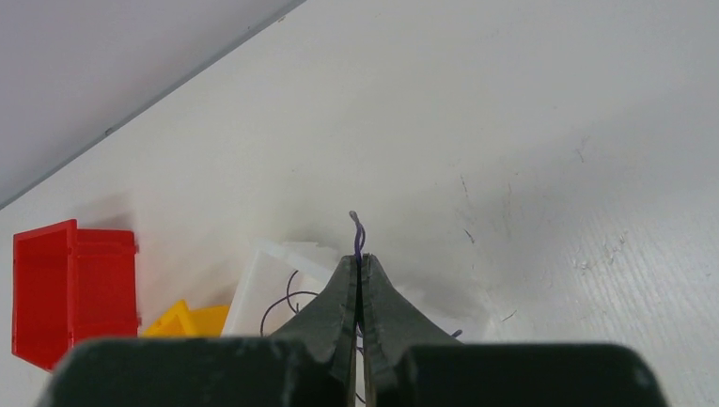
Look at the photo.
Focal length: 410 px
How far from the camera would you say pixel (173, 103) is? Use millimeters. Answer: About 509 mm.
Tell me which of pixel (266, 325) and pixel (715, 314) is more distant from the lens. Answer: Pixel (266, 325).
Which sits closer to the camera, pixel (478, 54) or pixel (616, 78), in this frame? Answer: Pixel (616, 78).
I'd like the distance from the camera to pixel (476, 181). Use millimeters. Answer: About 332 mm.
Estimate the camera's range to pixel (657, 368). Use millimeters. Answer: About 264 mm.
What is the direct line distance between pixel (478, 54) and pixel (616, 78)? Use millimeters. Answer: About 105 mm.
